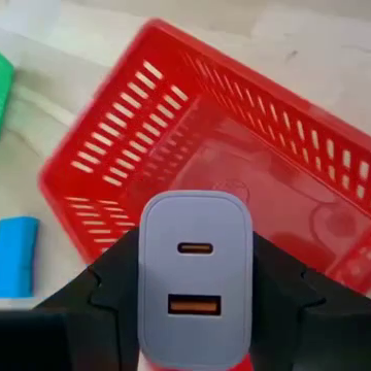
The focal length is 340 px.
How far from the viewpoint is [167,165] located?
21.2 cm

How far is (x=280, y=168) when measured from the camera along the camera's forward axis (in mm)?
176

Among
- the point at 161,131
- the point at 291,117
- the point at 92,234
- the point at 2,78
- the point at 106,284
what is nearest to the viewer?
the point at 106,284

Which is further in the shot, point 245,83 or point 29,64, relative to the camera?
point 29,64

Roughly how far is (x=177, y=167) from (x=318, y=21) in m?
0.11

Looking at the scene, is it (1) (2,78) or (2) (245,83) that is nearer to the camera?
(2) (245,83)

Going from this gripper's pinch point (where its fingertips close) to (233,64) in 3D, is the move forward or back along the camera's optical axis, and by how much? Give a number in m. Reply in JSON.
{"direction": "forward", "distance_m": 0.032}

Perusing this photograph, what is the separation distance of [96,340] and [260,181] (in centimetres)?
14.5

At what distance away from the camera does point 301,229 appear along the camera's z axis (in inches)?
6.50

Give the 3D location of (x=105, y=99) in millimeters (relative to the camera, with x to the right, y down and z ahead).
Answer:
(-43, -47, 178)

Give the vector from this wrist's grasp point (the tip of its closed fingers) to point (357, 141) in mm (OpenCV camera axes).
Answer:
(54, -32, 3)

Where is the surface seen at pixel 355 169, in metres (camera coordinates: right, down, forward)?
(0.064, -0.006, 0.132)

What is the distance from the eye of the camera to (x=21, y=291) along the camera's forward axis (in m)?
0.24

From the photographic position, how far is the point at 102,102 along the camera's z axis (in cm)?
17.8

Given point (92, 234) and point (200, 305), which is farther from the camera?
point (92, 234)

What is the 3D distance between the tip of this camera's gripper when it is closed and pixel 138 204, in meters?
0.11

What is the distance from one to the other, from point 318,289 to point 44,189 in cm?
15.9

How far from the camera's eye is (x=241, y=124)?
0.19 m

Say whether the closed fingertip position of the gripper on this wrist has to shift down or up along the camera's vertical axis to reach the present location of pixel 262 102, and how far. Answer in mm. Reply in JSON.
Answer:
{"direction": "up", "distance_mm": 54}

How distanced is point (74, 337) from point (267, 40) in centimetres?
20.3

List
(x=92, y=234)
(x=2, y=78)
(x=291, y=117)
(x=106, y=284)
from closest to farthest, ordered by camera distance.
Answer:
(x=106, y=284)
(x=291, y=117)
(x=92, y=234)
(x=2, y=78)

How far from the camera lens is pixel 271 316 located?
74 mm

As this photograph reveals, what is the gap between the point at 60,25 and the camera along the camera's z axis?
1.041 ft

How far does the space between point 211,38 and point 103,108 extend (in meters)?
0.09

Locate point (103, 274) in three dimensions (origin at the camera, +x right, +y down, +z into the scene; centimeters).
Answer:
(-1.8, 1.9, 7.0)

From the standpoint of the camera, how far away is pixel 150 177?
8.47 inches

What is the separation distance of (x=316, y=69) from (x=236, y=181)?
73mm
